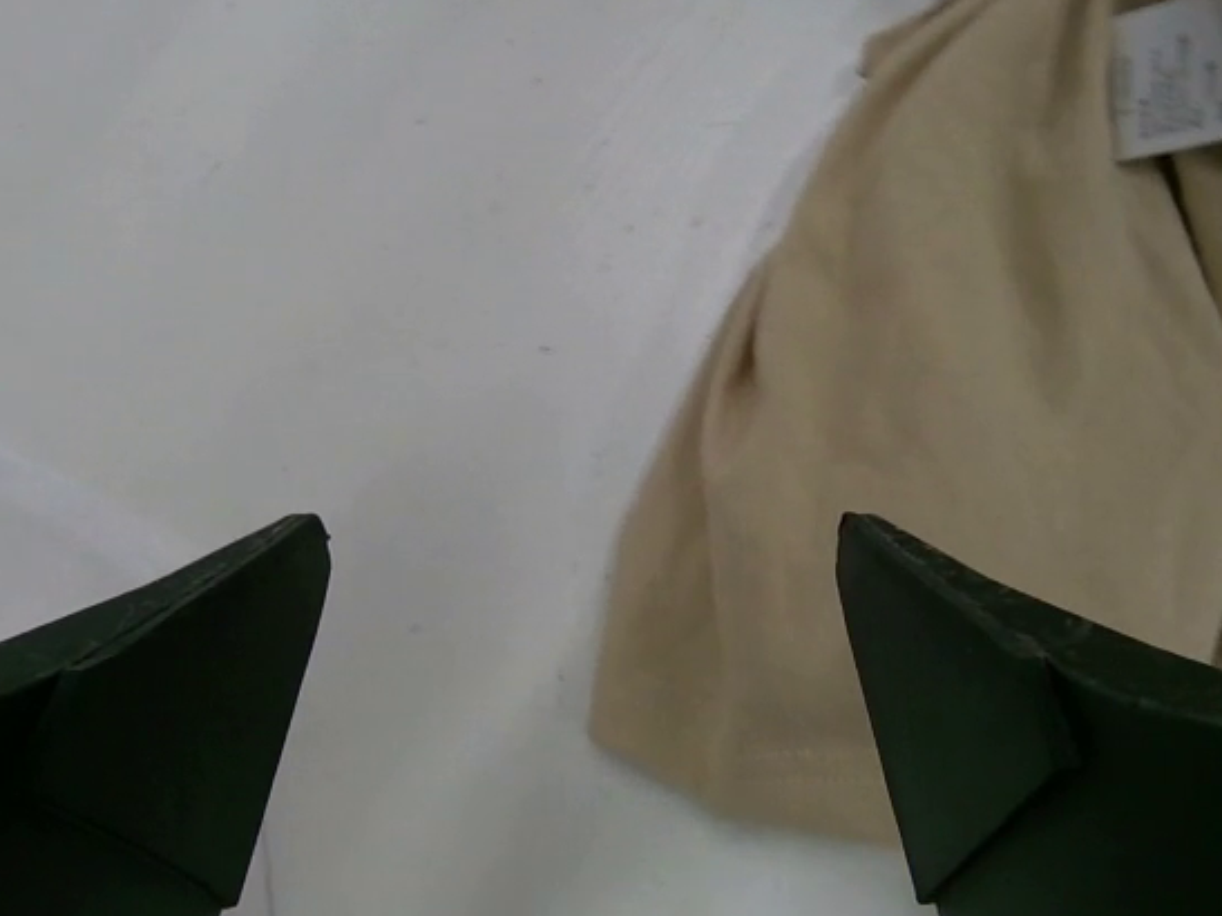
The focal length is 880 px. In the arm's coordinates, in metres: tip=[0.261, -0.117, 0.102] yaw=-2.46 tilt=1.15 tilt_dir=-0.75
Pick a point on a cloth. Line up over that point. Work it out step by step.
Cloth: at (1022, 347)
Going straight down, the gripper lands at: (679, 573)
Error right in the picture ≈ 0.083 m
Error up in the picture ≈ 0.046 m
Picture right, in the arm's axes = (cos(yaw), sin(yaw)) = (cos(-2.46), sin(-2.46)) = (-0.777, -0.630)
Picture up, in the arm's axes = (-sin(yaw), cos(yaw)) = (0.630, -0.777)
Move = error right · picture right + error up · picture up = 0.083 · (-0.777, -0.630) + 0.046 · (0.630, -0.777) = (-0.036, -0.088) m
Target = tip + move = (0.261, -0.117) + (-0.036, -0.088) = (0.225, -0.205) m
Length of the move = √((-0.036)² + (-0.088)²) = 0.095 m
Lined up before the move (within 0.02 m)? 0.095 ≥ 0.02, so no
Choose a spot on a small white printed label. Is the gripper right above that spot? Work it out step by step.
Small white printed label: at (1187, 74)
Going straight down, the gripper lands at: (679, 573)
Error right in the picture ≈ 0.119 m
Error up in the picture ≈ 0.098 m
Picture right, in the arm's axes = (cos(yaw), sin(yaw)) = (cos(-2.46), sin(-2.46)) = (-0.777, -0.630)
Picture up, in the arm's axes = (-sin(yaw), cos(yaw)) = (0.630, -0.777)
Move = error right · picture right + error up · picture up = 0.119 · (-0.777, -0.630) + 0.098 · (0.630, -0.777) = (-0.031, -0.151) m
Target = tip + move = (0.261, -0.117) + (-0.031, -0.151) = (0.230, -0.268) m
Length of the move = √((-0.031)² + (-0.151)²) = 0.154 m
Lined up (within 0.02 m)? 0.154 ≥ 0.02, so no
